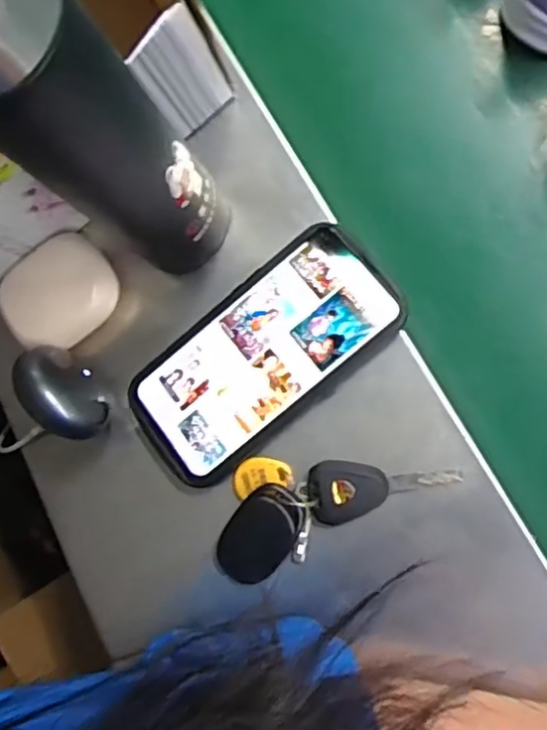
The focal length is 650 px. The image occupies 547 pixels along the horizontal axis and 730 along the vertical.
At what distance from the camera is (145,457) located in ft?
1.310

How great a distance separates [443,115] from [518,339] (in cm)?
14.8

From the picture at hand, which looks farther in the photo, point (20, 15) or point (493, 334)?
point (493, 334)

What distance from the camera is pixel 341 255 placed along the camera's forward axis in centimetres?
37.0

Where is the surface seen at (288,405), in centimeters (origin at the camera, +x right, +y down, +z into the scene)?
(0.8, 2.3, 36.5)

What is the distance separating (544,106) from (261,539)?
303 mm

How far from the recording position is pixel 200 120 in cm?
40.6

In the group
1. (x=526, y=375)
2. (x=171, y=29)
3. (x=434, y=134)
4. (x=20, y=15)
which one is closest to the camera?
(x=20, y=15)

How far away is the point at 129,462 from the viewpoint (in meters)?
0.399

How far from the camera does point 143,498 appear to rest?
1.279 ft

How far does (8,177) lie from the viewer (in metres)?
0.338

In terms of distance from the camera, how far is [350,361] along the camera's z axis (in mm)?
363

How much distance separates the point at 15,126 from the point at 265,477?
0.714 feet

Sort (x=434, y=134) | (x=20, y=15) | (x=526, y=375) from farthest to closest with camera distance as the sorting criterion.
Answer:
(x=434, y=134) → (x=526, y=375) → (x=20, y=15)

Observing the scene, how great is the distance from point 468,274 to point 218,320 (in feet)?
0.483

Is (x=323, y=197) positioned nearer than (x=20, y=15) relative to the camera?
No

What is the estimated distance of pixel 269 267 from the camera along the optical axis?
378 mm

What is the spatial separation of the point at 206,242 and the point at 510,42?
22.3cm

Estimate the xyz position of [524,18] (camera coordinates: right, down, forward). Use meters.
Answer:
(0.146, -0.201, 0.377)

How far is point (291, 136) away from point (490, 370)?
0.186 metres

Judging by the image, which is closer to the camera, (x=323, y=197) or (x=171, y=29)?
(x=171, y=29)

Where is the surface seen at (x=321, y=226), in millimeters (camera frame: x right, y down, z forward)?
(28, -80, 375)

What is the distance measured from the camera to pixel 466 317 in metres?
0.374
